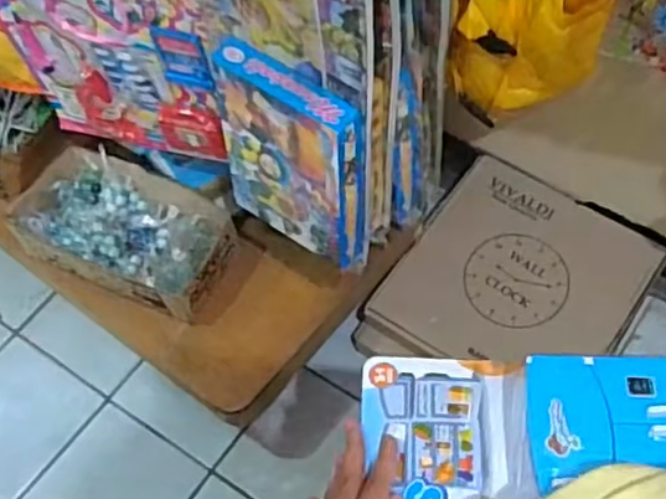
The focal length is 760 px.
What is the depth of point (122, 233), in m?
0.99
